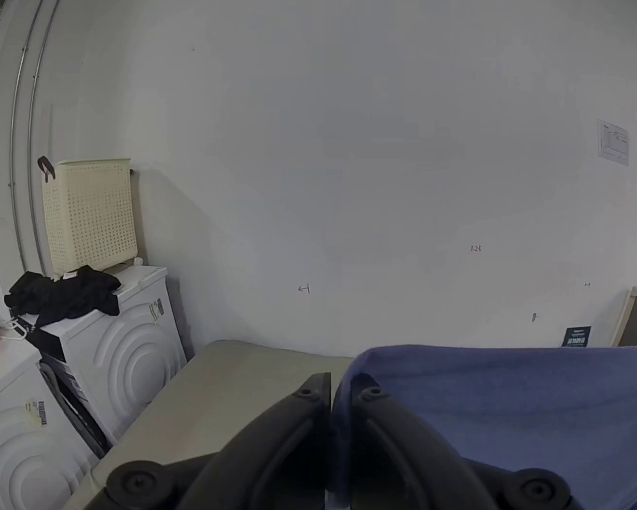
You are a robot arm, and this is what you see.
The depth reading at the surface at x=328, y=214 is 38.3 inches.
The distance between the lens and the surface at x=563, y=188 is 28.9 inches.
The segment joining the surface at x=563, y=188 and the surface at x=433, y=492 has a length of 46.2 inches.
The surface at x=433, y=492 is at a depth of 1.6 inches.
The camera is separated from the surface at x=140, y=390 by 33.3 inches.
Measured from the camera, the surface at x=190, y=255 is 45.5 inches away.
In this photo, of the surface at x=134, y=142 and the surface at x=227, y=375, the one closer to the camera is the surface at x=227, y=375.
